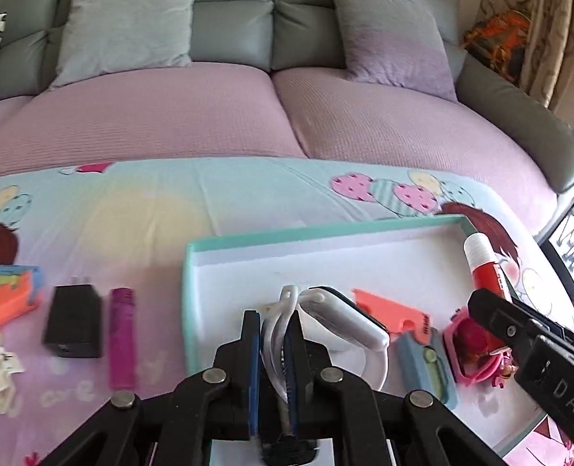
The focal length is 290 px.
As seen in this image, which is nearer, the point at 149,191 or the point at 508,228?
the point at 149,191

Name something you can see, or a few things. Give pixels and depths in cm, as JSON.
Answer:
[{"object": "teal-rimmed white tray", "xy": [192, 298], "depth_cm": 19.6}]

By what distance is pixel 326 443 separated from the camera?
5.96 inches

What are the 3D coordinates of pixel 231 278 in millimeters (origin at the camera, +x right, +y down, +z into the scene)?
(-44, 36, 230)

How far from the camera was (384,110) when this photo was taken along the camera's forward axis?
1.810ft

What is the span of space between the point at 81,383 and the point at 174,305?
9.8 cm

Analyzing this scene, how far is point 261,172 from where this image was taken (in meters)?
0.34

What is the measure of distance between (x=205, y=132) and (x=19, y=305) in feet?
1.12

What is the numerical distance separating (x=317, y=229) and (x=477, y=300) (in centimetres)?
14.3

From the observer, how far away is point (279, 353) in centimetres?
10.2

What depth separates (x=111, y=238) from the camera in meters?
0.24

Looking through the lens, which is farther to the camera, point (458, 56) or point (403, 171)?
point (458, 56)

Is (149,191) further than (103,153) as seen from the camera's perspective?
No

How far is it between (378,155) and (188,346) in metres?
0.41

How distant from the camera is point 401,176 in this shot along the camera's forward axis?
37.7cm

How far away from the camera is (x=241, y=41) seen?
28.49 inches

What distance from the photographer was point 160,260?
232mm

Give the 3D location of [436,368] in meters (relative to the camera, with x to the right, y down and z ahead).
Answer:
(0.110, 0.096, 0.176)
